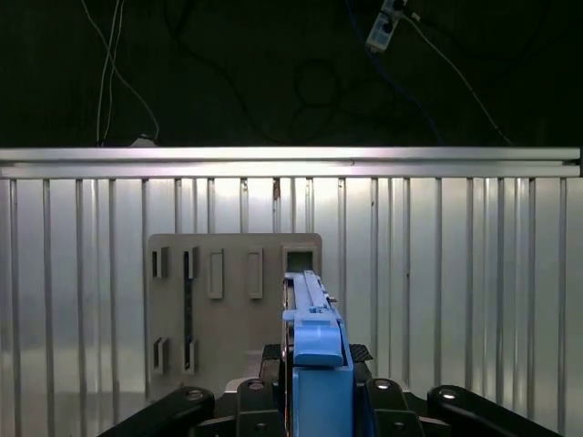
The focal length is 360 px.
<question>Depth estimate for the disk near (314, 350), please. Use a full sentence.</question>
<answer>The camera's distance to the disk near (314, 350) comes out to 122 millimeters.</answer>
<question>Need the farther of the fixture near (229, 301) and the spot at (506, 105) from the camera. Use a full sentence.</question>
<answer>Of the pair the fixture near (229, 301) and the spot at (506, 105), the one farther out is the spot at (506, 105).</answer>
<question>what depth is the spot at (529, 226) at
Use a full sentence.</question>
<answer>From the lens, the spot at (529, 226) is about 447 millimeters away.</answer>
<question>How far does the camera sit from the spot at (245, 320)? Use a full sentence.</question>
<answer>The camera depth at the spot at (245, 320) is 432 millimeters.</answer>
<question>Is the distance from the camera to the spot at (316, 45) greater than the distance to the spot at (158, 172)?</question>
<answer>Yes</answer>
